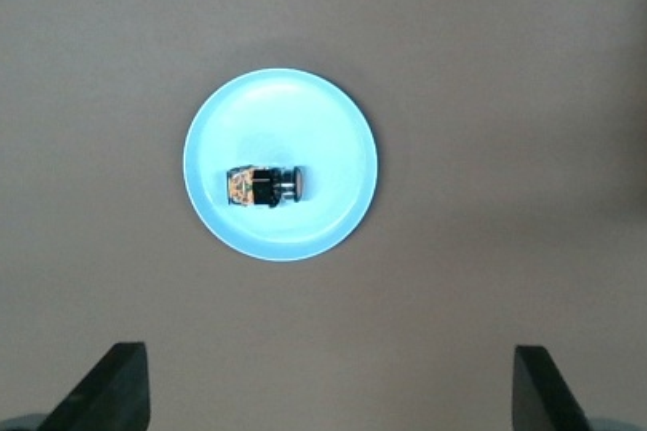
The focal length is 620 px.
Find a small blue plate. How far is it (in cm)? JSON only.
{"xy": [317, 115], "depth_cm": 59.7}
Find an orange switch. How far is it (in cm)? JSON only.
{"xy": [267, 185], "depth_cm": 57.3}
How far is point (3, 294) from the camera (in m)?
0.627
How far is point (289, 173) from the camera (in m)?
0.586
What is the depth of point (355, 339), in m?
0.626
